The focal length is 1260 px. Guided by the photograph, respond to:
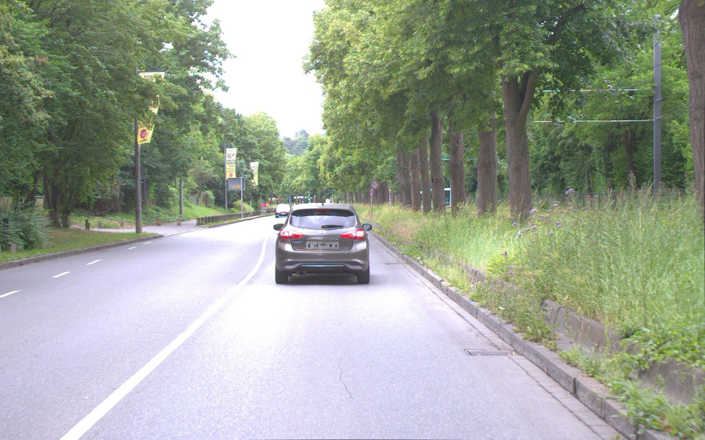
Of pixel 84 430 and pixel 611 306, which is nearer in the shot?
pixel 84 430

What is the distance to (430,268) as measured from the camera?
27.7 metres

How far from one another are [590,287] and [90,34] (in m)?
33.5

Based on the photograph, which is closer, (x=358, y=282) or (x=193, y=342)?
(x=193, y=342)

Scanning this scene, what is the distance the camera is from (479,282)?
2102 cm

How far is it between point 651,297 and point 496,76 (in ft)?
74.1

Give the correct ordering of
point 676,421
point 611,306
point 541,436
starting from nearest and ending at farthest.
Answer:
point 676,421 < point 541,436 < point 611,306

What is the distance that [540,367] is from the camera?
38.4ft

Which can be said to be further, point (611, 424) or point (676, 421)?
point (611, 424)

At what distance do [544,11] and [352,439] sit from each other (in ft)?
64.8

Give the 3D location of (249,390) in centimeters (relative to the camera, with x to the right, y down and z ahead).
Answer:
(-82, 142, 1027)

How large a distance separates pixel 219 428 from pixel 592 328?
4.61 m

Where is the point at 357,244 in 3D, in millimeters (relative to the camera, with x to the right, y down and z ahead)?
(132, 522, 22491)

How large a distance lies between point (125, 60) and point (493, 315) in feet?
104

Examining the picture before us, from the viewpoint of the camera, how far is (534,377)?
1118cm

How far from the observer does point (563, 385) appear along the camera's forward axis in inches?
416

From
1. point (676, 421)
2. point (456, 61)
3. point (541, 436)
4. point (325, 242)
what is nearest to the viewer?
point (676, 421)

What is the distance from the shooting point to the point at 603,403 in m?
9.08

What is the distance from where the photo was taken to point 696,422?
293 inches

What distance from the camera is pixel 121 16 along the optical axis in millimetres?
43682

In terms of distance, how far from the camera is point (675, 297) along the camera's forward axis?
1029 cm

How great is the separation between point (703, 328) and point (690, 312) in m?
0.51

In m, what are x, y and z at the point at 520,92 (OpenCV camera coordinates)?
(4.10, -2.96, 30.28)
